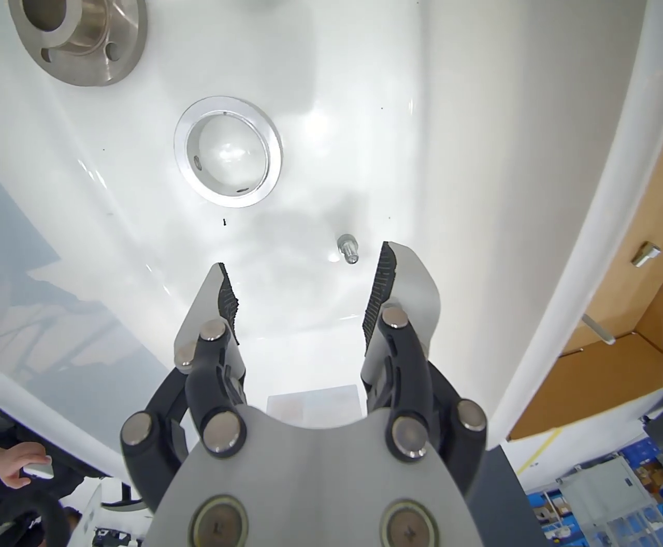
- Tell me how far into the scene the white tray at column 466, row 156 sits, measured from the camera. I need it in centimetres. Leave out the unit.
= 13.1
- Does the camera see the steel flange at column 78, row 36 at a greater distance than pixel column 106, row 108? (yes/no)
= no
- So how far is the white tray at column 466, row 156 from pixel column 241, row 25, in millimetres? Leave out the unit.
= 126
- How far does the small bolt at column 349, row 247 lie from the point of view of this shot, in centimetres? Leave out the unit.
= 15.1
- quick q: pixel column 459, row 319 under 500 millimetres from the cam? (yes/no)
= yes
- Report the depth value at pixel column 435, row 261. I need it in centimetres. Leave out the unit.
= 17.1
